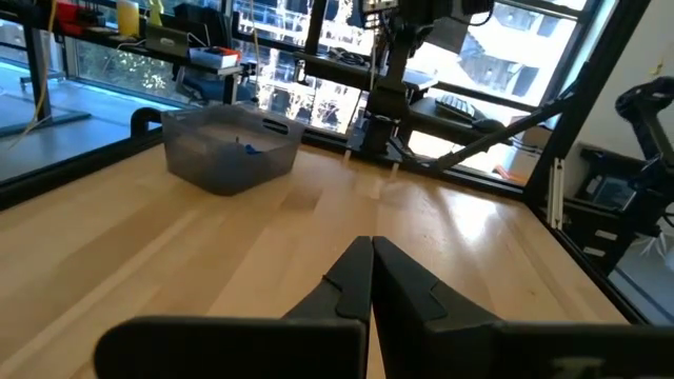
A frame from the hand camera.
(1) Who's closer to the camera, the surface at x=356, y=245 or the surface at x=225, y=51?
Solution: surface at x=356, y=245
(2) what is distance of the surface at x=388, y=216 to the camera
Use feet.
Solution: 1.8
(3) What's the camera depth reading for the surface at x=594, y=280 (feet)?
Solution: 1.7
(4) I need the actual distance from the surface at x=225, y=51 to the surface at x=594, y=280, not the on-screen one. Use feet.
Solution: 7.4
